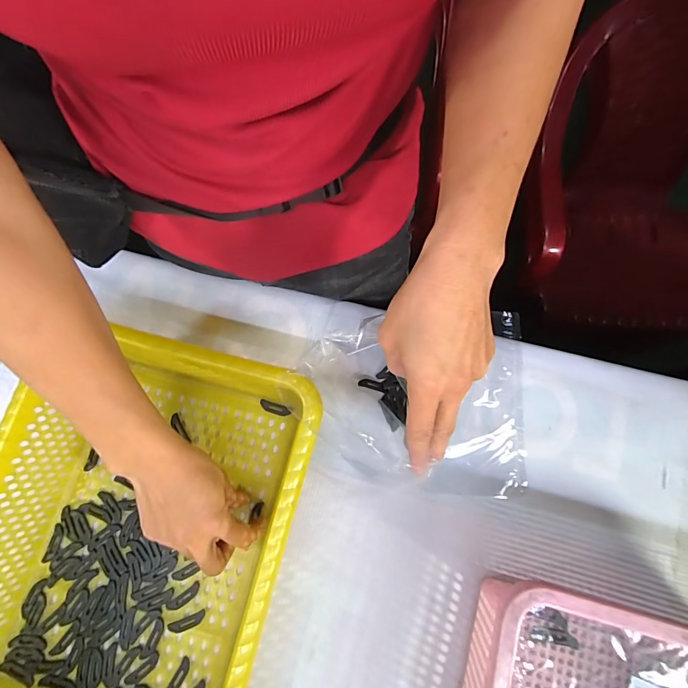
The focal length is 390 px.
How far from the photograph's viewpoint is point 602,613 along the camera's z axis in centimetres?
26.0

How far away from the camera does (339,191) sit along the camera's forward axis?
0.31 meters

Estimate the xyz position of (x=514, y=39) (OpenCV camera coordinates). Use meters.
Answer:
(0.098, -0.174, 0.224)

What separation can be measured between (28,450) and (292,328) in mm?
263

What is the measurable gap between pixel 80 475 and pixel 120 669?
0.18m

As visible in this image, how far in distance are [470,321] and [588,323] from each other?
27.99 inches

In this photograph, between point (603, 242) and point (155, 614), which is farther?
point (603, 242)

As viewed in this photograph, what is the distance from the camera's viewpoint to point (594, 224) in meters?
0.84

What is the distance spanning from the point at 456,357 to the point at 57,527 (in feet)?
1.38

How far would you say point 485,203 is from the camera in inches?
8.80

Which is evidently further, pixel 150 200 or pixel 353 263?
pixel 353 263

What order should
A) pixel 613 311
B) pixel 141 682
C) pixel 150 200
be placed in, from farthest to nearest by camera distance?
pixel 613 311 → pixel 141 682 → pixel 150 200

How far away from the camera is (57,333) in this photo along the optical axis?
24.8cm

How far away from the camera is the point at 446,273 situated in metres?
0.22

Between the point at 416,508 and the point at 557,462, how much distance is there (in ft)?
0.51

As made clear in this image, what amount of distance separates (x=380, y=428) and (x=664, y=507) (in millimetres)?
303

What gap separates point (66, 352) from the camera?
25.1cm

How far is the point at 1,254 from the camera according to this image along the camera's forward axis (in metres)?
0.23

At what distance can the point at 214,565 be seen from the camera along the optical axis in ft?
1.10

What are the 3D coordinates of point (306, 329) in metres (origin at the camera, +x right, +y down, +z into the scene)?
(-0.042, -0.016, 0.432)

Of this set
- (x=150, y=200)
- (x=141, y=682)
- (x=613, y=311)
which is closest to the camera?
(x=150, y=200)

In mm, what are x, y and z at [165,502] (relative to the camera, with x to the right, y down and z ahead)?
(-139, 123, 304)

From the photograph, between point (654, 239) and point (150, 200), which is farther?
point (654, 239)
